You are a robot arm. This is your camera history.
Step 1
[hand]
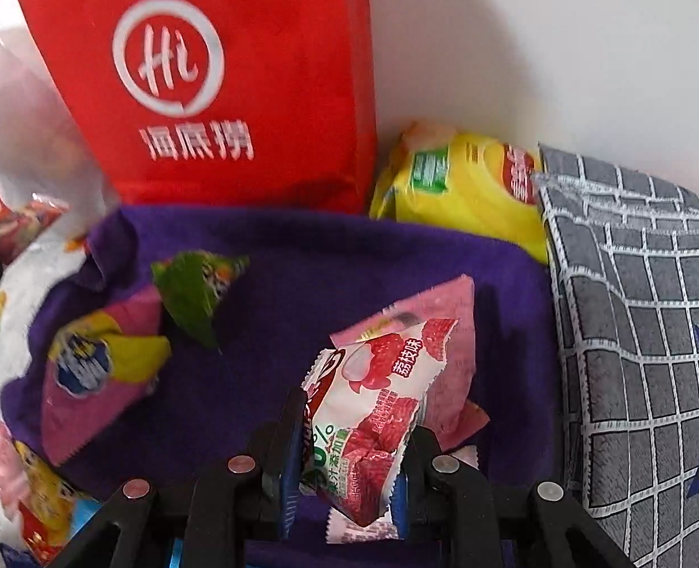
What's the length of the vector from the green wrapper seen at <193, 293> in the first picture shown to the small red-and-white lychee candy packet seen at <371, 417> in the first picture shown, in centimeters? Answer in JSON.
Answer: {"answer_cm": 13.8}
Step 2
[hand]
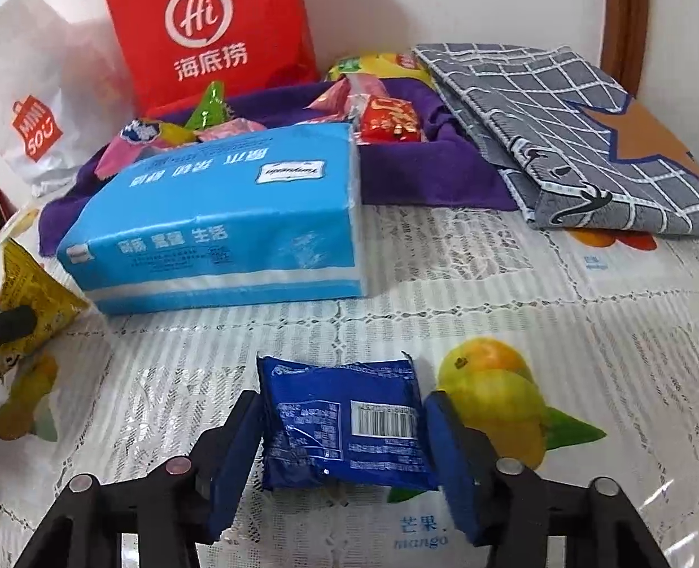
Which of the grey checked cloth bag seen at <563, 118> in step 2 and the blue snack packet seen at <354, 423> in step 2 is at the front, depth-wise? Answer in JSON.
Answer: {"answer": "blue snack packet"}
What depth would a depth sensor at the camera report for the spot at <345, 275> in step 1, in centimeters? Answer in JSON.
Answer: {"answer_cm": 23.3}
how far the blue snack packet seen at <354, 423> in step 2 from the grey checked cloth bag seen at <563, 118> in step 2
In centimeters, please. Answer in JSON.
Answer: {"answer_cm": 33.8}
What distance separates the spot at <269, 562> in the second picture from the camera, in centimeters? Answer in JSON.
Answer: {"answer_cm": 8.2}
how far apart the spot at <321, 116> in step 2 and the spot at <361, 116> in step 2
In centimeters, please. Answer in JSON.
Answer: {"answer_cm": 6.0}
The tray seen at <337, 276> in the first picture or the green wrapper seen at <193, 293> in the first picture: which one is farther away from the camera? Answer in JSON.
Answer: {"answer": "tray"}
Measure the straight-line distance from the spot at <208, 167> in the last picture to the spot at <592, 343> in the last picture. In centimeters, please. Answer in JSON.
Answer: {"answer_cm": 19.5}
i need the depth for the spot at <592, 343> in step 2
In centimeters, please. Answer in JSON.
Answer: {"answer_cm": 13.0}
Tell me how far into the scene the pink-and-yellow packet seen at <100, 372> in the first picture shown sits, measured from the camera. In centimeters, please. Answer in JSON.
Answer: {"answer_cm": 14.8}
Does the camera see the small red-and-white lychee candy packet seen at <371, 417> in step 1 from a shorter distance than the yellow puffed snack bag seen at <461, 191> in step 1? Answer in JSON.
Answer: {"answer": true}
